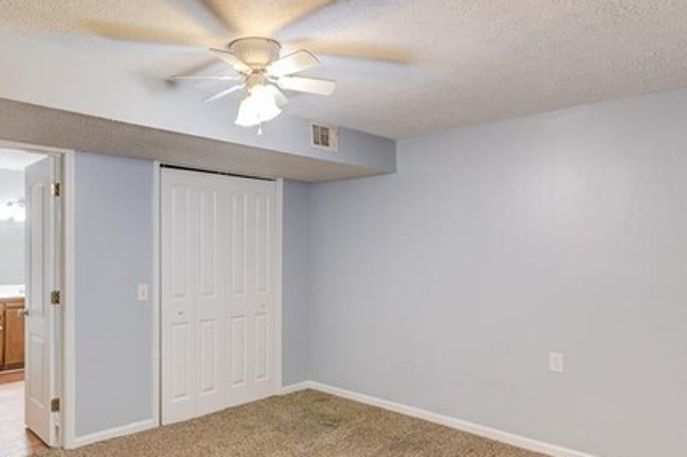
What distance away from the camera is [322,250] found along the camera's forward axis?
4.91 metres

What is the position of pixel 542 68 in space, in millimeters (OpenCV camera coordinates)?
(967, -787, 2783)

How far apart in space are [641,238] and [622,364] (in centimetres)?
75

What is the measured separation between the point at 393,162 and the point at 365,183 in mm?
349

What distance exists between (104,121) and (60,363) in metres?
1.73

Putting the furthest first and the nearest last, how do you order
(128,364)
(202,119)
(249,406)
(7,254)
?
(7,254)
(249,406)
(128,364)
(202,119)

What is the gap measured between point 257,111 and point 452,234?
2229 millimetres

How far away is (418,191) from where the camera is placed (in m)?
4.24

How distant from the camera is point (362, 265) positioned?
180 inches

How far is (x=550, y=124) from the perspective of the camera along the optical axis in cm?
361

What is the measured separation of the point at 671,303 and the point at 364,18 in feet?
7.74

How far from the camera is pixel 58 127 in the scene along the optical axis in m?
2.65

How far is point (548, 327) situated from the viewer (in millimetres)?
3559

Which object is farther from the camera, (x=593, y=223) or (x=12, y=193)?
(x=12, y=193)

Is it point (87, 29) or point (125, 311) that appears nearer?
point (87, 29)

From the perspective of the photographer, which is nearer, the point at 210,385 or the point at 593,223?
the point at 593,223

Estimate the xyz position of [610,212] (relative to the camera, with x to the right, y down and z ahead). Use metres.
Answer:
(1.57, -0.09, 3.35)

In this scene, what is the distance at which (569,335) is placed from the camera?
3476 mm

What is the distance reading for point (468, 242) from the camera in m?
3.95

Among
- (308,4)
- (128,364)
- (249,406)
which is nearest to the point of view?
(308,4)

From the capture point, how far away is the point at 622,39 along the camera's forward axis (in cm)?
245

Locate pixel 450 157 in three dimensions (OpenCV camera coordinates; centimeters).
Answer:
(78, -52, 406)

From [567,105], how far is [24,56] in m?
3.02
